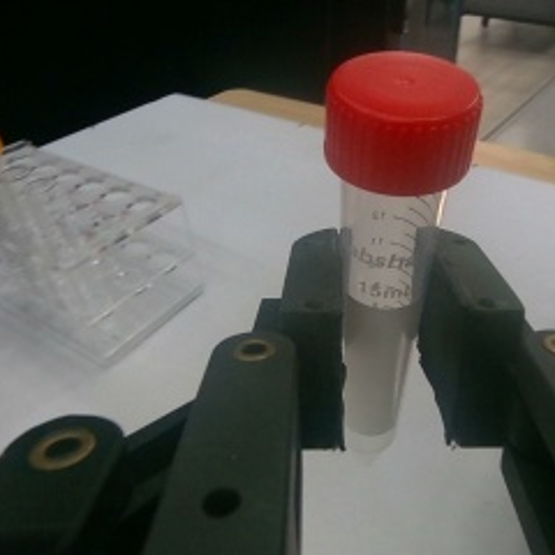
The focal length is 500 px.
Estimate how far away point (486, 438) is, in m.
0.085
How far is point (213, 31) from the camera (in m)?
1.116
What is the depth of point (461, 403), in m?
0.083
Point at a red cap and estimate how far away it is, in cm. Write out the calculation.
Location: (403, 100)
Edges: (328, 111), (474, 135)
Span in pixels = sqrt((474 - 328)^2 + (135 - 111)^2) = 148 px
Physical span: about 1.9 cm
Distance = focal length * physical span / span in pixels = 500 * 1.9 / 148 = 6.4 cm
